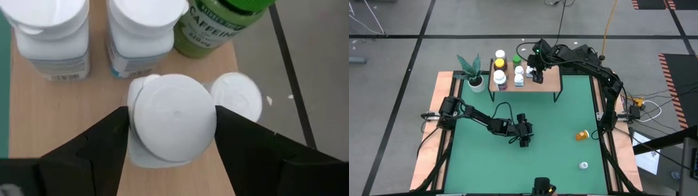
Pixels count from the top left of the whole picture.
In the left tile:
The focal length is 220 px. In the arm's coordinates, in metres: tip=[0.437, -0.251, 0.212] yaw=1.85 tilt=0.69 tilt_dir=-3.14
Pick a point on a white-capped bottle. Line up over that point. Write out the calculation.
White-capped bottle: pixel (172, 116)
Where the gripper would land: (170, 112)
Gap right in the picture: about -0.005 m
Gap up in the picture: about -0.004 m
Picture right, in the arm's axes = (cos(yaw), sin(yaw)) = (cos(1.85), sin(1.85)) = (-0.276, 0.961)
Picture up, in the arm's axes = (-sin(yaw), cos(yaw)) = (-0.961, -0.276)
Move = gap right * picture right + gap up * picture up = -0.005 * (-0.276, 0.961) + (-0.004) * (-0.961, -0.276) = (0.005, -0.004) m
New position = tip + move = (0.437, -0.251) + (0.005, -0.004) = (0.442, -0.255) m
Length of the move = sqrt(0.005^2 + (-0.004)^2) = 0.006 m
Lined up before moving (within 0.02 m)? 0.006 < 0.02, so yes
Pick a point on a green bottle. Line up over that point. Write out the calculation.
Green bottle: pixel (228, 2)
Where the gripper would land: (170, 112)
Gap right in the picture: about 0.036 m
Gap up in the picture: about 0.067 m
Picture right, in the arm's axes = (cos(yaw), sin(yaw)) = (cos(1.85), sin(1.85)) = (-0.276, 0.961)
Picture up, in the arm's axes = (-sin(yaw), cos(yaw)) = (-0.961, -0.276)
Move = gap right * picture right + gap up * picture up = 0.036 * (-0.276, 0.961) + 0.067 * (-0.961, -0.276) = (-0.074, 0.016) m
New position = tip + move = (0.437, -0.251) + (-0.074, 0.016) = (0.363, -0.235) m
Length of the move = sqrt((-0.074)^2 + 0.016^2) = 0.076 m
Lined up before moving (within 0.02 m)? 0.076 >= 0.02, so no
